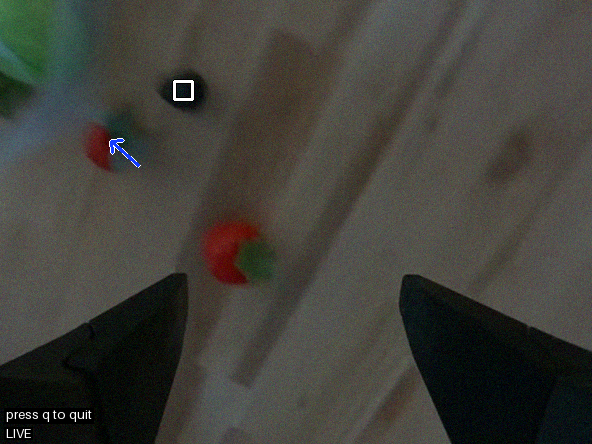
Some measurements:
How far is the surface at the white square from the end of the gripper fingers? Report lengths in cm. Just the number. 15.3
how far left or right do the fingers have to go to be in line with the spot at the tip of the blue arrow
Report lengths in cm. 9.9 to the left
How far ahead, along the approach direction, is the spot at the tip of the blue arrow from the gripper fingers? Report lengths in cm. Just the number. 13.1
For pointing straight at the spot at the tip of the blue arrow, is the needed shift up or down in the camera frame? up
